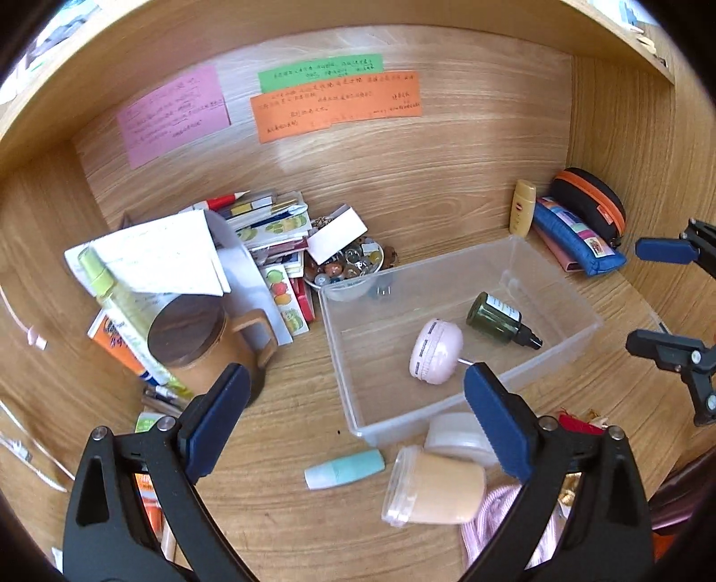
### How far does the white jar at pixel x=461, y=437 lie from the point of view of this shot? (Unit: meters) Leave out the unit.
0.167

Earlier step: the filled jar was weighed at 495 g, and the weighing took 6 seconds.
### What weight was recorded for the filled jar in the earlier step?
495 g

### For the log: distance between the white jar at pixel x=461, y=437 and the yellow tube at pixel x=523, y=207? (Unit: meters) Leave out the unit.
0.377

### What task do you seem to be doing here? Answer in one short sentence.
I seem to be tidying small items on the desk into a clear plastic bin.

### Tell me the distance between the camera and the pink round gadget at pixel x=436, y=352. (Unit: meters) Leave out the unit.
0.223

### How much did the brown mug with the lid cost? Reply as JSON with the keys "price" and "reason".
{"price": null, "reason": "The photo doesn't show what the mug cost, so I can't tell."}

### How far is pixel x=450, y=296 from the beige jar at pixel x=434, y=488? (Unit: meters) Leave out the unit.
0.243

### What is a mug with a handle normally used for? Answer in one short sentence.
It is normally used for holding a drink.

